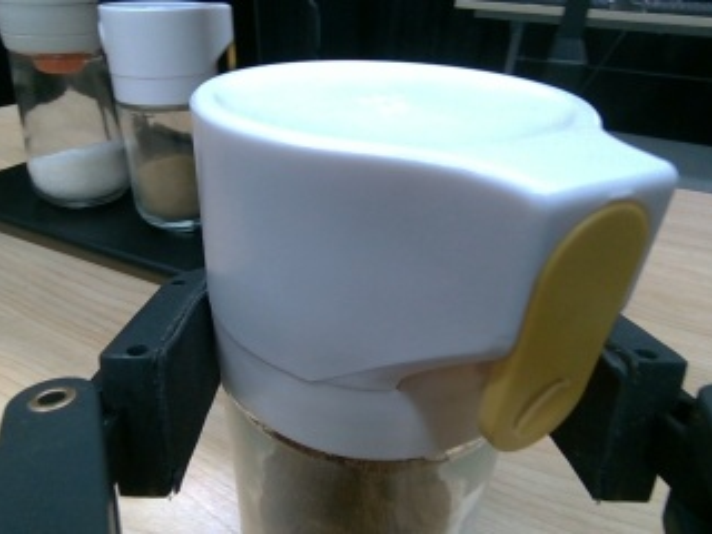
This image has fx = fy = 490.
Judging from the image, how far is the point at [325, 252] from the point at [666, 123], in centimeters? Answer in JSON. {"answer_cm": 198.2}
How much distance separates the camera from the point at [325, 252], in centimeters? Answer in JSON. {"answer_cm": 5.0}
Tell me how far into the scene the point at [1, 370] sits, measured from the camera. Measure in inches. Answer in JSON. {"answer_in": 8.0}
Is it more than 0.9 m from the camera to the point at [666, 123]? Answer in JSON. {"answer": true}
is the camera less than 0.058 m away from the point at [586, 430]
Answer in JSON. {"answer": false}
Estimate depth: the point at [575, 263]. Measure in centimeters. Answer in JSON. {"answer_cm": 4.6}
